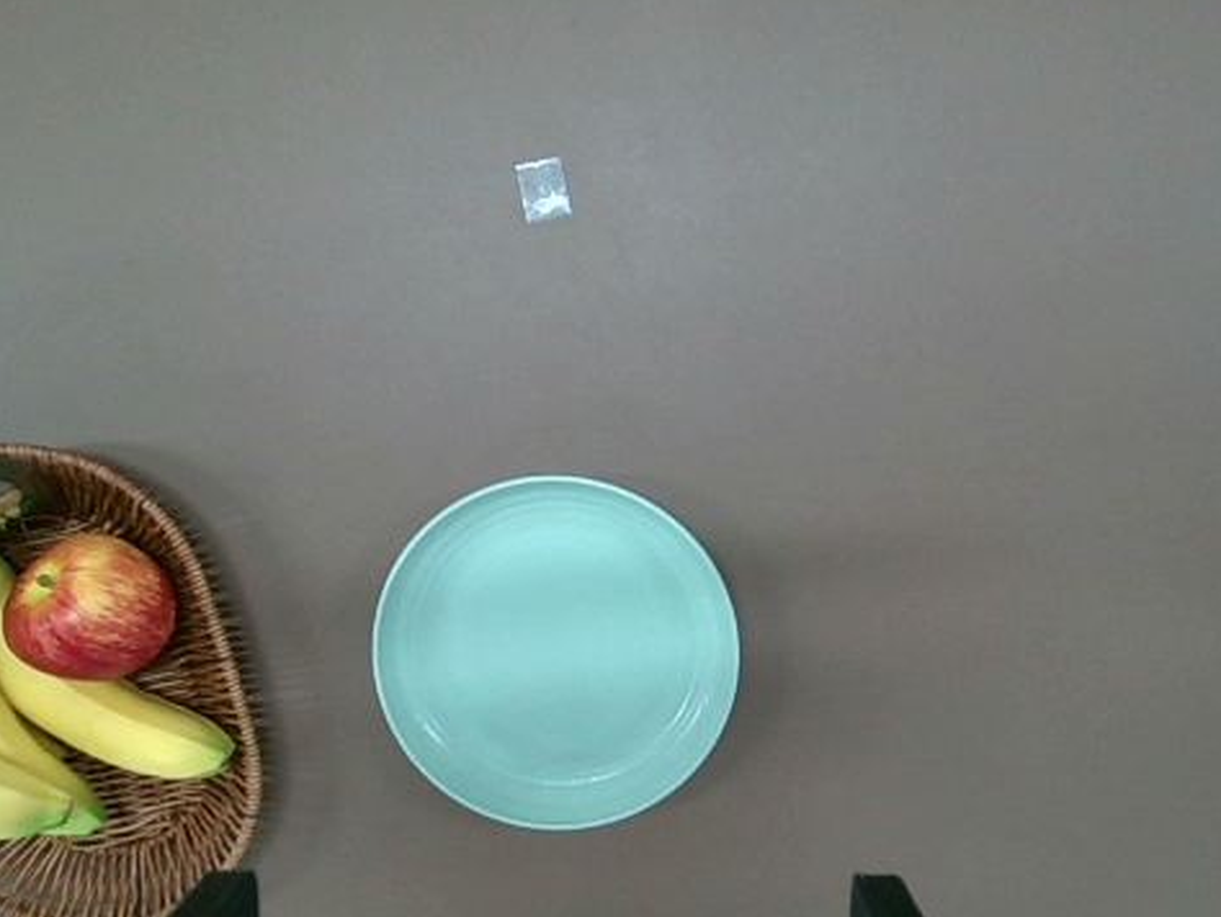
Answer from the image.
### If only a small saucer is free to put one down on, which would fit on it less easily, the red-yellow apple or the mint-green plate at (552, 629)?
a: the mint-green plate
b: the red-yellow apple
a

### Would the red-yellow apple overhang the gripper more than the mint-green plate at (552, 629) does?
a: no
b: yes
a

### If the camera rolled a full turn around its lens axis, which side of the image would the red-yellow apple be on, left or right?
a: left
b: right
a

